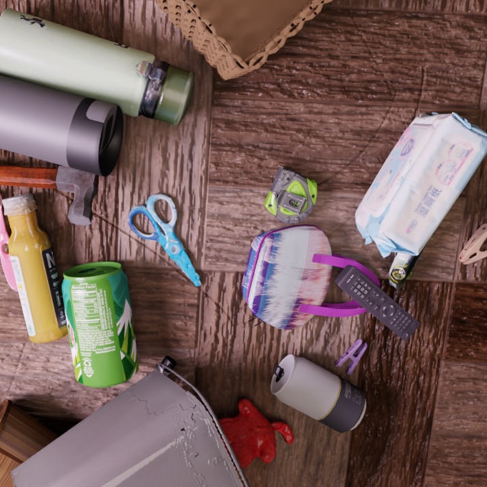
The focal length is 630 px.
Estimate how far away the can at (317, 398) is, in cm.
83.0
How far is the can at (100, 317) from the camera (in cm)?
80.2
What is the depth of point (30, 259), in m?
0.776
